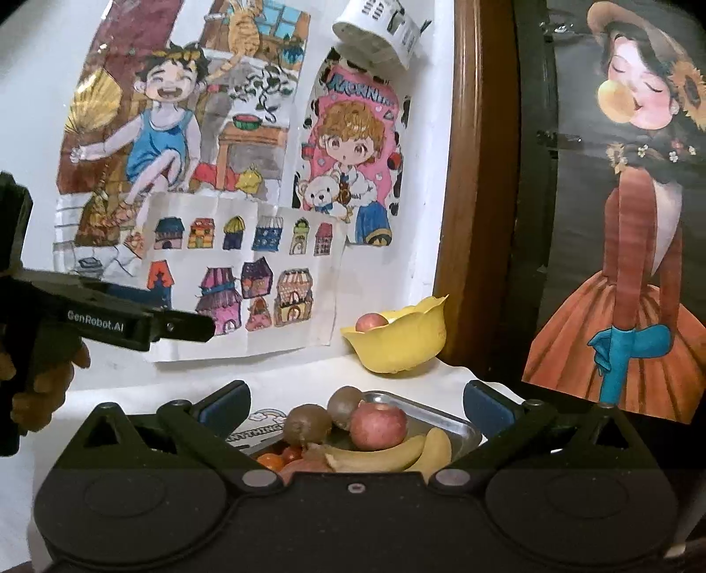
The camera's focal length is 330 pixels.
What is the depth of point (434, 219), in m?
0.737
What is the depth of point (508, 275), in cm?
82.6
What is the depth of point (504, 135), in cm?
69.0
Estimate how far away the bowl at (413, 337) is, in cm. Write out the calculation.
Actual size ≈ 16.9 cm
Opposite edges: (356, 353), (445, 325)
Size in pixels = √((445 − 356)² + (353 − 325)²) = 93 px
Depth = focal length × actual size / size in pixels = 330 × 16.9 / 93 = 60.0 cm
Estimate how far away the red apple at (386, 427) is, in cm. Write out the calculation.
Actual size ≈ 6.8 cm
Opposite edges: (350, 426), (406, 428)
Size in pixels = √((406 − 350)² + (428 − 426)²) = 56 px
Depth = focal length × actual size / size in pixels = 330 × 6.8 / 56 = 40.1 cm
